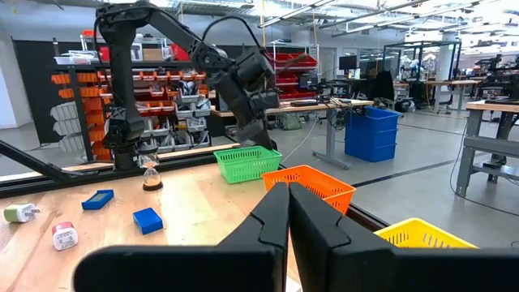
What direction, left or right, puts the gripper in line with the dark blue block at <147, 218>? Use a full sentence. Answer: With respect to the fingers, the dark blue block at <147, 218> is located on the left.
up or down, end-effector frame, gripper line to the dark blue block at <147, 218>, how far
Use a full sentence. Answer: For the arm to point straight at the dark blue block at <147, 218>, its up/down shift in the gripper's own frame is 21.7 centimeters down.
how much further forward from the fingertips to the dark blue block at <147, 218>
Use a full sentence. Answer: Looking down the gripper's axis, the fingertips are behind the dark blue block at <147, 218> by 29.0 centimeters.
